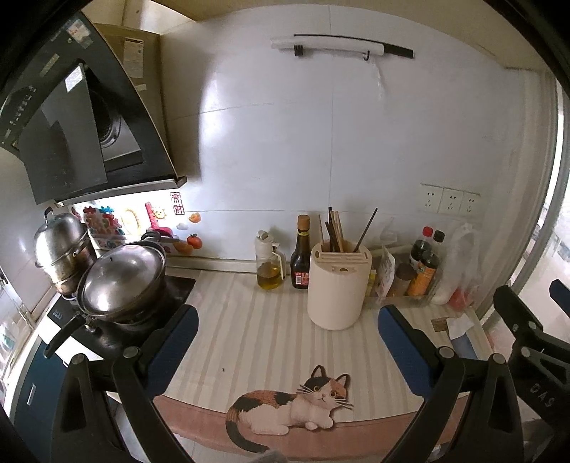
How far off is the spot at pixel (164, 205) from whoever took this picture in centimeters? Say it as you would aloud.
Sixty-two centimetres.
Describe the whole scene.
A wide-angle view shows a kitchen counter with a lidded pan and a stacked steel pot on a stove at the left, under a dark range hood. Bottles, a cream utensil holder and some plastic bags stand along the white back wall, and a picture of a lying cat is at the front of the counter. Black gripper parts show at the lower left and lower right.
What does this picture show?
It shows a kitchen counter with a stove, cookware, bottles and a utensil holder, seen between black gripper parts.
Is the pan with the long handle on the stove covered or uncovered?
Covered with a lid
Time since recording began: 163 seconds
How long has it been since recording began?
It has been 163 seconds since recording began.
